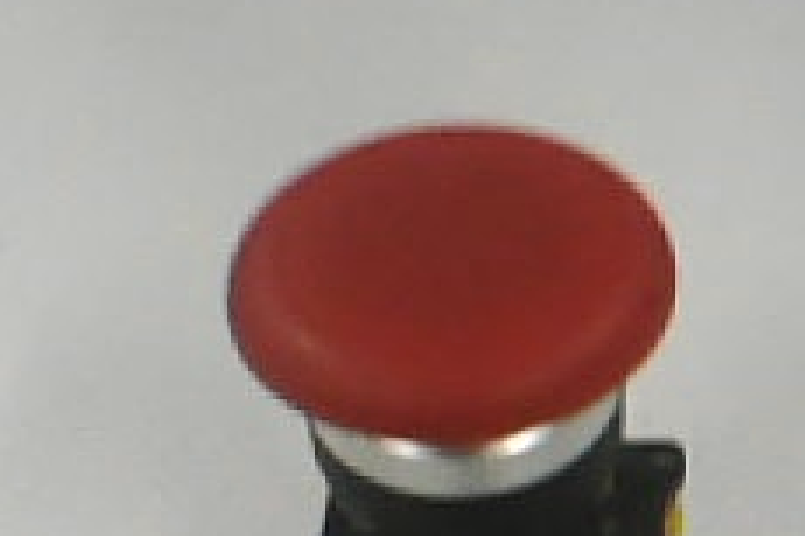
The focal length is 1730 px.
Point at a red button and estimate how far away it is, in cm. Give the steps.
Location: (449, 285)
Edges: (232, 285), (673, 285)
Apparent size = 673 - 232 = 441 px
Physical size ~ 3.6 cm
Distance from the camera = focal length * physical size / apparent size = 1730 * 3.6 / 441 = 14.1 cm
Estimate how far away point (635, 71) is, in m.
0.282
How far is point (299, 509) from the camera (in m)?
0.224
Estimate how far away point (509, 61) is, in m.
0.285
